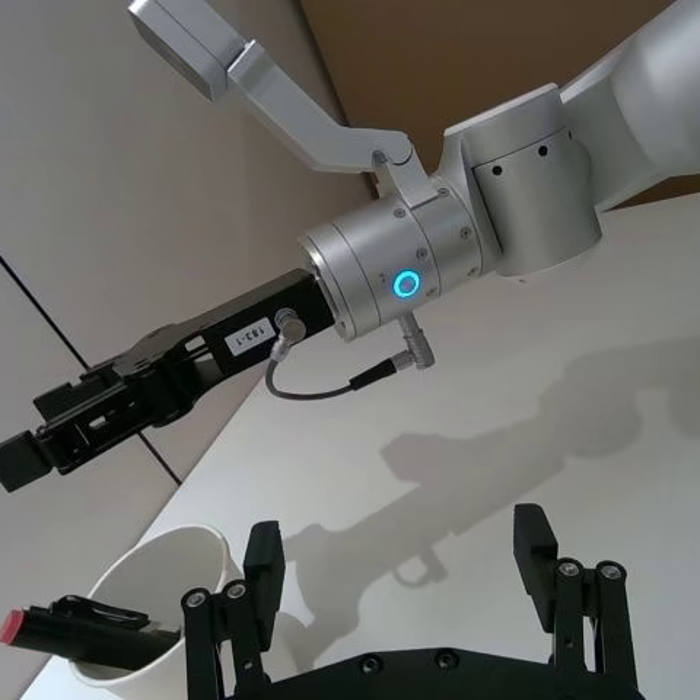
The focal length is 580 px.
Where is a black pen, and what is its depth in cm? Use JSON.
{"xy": [86, 630], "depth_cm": 25.4}
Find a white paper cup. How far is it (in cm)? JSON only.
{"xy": [187, 557], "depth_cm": 31.1}
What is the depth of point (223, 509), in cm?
48.6
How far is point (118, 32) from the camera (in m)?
0.529
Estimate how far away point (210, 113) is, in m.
0.623
